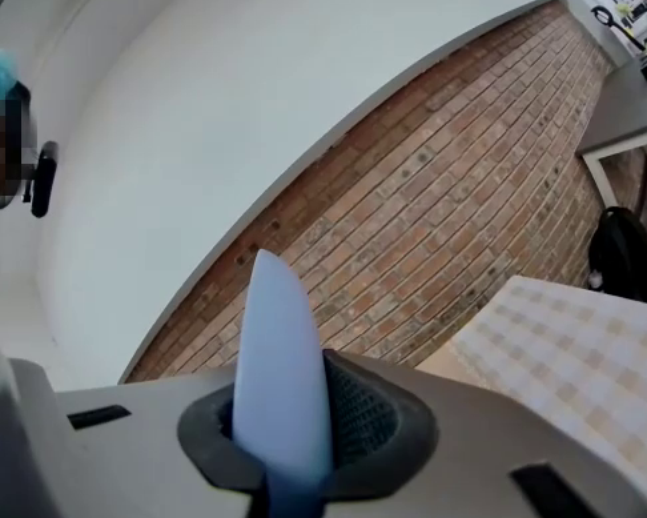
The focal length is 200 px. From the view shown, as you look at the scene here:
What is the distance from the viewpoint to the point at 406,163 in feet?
2.12

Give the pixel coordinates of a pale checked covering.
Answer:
(602, 346)

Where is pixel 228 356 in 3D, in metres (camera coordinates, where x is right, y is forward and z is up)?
(-0.428, 0.821, -0.449)

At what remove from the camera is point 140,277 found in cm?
67.0

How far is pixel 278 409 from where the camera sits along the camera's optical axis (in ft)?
0.21

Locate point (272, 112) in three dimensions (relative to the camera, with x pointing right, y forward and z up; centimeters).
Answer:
(-15.7, 52.8, 45.8)

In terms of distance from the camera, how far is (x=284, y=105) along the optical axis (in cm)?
52.2

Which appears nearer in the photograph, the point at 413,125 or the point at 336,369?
the point at 336,369

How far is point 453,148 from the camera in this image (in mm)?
616

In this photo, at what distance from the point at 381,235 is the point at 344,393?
64.2cm

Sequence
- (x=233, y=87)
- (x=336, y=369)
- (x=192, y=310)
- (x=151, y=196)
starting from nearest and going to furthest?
1. (x=336, y=369)
2. (x=233, y=87)
3. (x=151, y=196)
4. (x=192, y=310)

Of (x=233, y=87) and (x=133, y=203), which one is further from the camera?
(x=133, y=203)

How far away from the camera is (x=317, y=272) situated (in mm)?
721

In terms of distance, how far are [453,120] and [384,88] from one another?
0.33 m

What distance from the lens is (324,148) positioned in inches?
23.69

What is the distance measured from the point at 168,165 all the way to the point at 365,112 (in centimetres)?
73.3

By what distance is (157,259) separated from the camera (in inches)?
25.34

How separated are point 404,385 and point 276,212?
0.72 m
